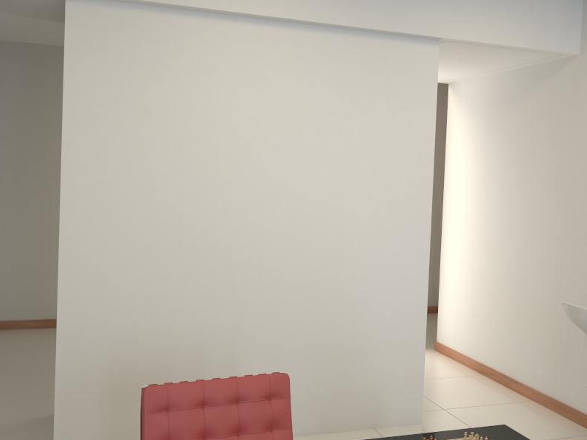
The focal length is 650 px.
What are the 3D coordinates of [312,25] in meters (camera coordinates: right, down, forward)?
(0.12, -1.29, 4.27)

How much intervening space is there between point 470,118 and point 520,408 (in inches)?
106

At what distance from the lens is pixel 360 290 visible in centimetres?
453

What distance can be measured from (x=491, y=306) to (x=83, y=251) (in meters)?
3.67

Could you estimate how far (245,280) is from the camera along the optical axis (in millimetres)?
4264

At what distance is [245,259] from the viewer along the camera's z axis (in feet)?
14.0

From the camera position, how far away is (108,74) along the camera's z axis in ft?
12.8

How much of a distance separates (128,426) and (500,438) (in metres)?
2.21

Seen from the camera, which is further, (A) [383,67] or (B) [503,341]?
(B) [503,341]

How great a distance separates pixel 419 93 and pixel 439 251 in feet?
14.5

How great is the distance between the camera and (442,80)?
6.42 metres

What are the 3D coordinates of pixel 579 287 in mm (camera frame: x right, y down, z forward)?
(2144, 507, 4856)

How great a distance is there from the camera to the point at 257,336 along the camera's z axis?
4322 mm

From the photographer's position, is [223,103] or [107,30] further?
[223,103]

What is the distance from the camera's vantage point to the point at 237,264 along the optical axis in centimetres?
424

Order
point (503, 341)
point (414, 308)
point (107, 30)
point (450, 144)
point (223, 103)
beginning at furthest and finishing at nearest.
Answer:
1. point (450, 144)
2. point (503, 341)
3. point (414, 308)
4. point (223, 103)
5. point (107, 30)

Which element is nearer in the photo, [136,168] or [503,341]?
[136,168]

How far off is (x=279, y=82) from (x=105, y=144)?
45.7 inches

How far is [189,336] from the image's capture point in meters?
4.18

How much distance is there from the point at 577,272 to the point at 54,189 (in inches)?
207

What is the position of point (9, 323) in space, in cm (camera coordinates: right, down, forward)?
(-301, 109, 706)

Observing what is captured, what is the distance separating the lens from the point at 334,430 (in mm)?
4547

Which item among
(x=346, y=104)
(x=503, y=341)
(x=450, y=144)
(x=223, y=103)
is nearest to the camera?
(x=223, y=103)
